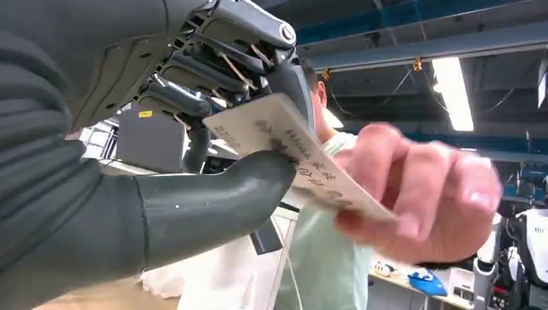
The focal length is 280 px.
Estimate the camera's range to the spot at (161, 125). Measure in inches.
22.1 in
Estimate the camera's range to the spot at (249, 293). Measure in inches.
18.0 in
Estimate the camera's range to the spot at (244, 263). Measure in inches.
17.5 in
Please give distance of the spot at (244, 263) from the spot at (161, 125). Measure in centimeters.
32.1 cm
